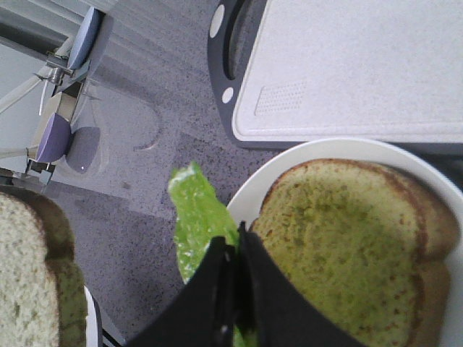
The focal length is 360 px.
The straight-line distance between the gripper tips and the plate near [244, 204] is 12.7 cm.
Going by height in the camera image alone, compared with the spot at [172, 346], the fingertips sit higher.
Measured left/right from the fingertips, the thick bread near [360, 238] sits 5.2 cm right.
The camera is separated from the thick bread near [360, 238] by 15.2 cm.
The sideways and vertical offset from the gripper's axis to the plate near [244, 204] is 0.7 cm right and 3.9 cm down.
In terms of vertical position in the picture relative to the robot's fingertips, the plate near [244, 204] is further up.
